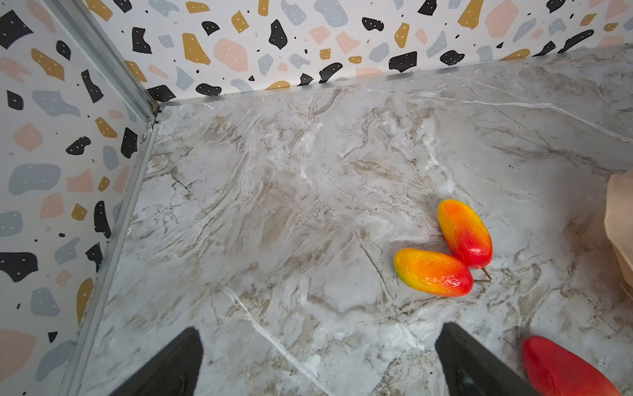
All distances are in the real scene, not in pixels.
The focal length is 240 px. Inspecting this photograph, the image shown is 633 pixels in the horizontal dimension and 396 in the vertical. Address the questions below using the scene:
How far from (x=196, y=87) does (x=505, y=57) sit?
0.639 m

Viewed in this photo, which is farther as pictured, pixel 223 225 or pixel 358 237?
pixel 223 225

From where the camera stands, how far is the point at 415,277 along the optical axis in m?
0.263

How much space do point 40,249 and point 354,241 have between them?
15.64 inches

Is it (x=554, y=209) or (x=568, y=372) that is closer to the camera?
(x=568, y=372)

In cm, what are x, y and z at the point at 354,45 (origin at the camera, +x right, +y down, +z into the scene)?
(7.2, -26.8, 46.1)

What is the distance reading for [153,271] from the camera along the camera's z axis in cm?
32.2

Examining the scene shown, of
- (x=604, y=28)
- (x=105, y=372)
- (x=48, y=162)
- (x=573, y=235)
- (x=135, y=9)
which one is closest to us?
(x=105, y=372)

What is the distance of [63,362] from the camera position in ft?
1.031

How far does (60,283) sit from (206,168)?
0.764 feet

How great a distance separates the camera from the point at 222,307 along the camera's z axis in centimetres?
29.4

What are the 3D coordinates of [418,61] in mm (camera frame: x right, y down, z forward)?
(207, -259, 497)

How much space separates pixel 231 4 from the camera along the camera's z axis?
0.391 meters

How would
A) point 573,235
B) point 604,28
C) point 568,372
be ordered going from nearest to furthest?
point 568,372
point 573,235
point 604,28

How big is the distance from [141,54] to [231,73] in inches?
5.93

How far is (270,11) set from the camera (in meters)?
0.403

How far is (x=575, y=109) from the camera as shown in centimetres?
40.4

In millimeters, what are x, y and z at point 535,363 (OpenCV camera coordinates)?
(208, 147, 226)

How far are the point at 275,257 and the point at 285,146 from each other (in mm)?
177

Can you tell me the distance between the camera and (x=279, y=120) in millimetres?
442

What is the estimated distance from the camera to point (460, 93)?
0.442 m

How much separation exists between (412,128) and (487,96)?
0.159 meters

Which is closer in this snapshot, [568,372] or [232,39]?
[568,372]
